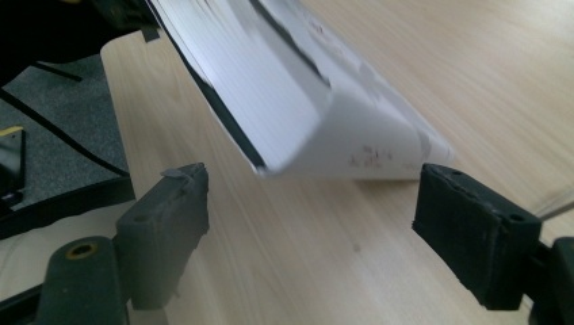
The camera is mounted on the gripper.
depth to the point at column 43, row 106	1.321 metres
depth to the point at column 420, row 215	0.091 metres
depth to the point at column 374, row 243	0.235 metres
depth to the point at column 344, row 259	0.230 metres
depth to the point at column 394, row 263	0.226 metres
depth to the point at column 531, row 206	0.240 metres
